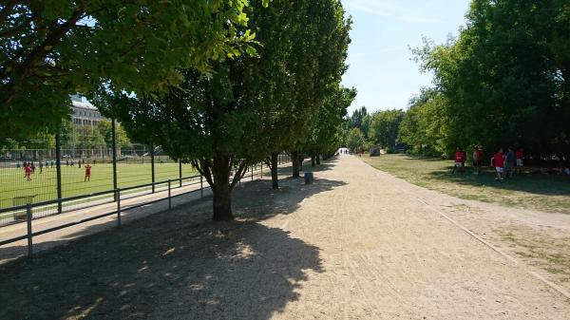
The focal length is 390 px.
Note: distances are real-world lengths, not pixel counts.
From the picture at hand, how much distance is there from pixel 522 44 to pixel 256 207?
22835 mm

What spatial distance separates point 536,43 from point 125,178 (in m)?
30.8

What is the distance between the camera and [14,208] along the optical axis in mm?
7270

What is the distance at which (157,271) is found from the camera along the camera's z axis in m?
6.71

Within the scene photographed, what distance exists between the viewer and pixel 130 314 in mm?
4852

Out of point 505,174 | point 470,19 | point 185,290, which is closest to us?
point 185,290

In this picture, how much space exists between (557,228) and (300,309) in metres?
7.93

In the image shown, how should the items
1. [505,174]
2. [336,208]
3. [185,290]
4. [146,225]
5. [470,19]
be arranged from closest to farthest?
1. [185,290]
2. [146,225]
3. [336,208]
4. [505,174]
5. [470,19]

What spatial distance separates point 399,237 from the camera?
877 cm

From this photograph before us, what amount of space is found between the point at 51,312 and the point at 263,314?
2751 millimetres

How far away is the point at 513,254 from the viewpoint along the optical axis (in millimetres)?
7320

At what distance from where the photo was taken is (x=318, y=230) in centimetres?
991

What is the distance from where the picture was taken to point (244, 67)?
9.55 meters

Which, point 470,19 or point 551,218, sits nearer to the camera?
point 551,218

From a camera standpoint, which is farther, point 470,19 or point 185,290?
point 470,19

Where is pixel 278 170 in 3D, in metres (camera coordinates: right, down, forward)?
(-0.63, 1.07, 39.69)

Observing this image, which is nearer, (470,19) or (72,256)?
(72,256)

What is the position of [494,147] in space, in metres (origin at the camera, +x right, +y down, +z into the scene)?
(17.68, -1.04, 32.66)

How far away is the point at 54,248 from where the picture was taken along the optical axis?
8422 millimetres

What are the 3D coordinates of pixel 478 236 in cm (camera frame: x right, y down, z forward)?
(435, 173, 870)

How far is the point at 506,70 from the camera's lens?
27.0 metres

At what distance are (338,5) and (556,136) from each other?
2101 cm

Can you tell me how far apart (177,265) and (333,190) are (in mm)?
12666
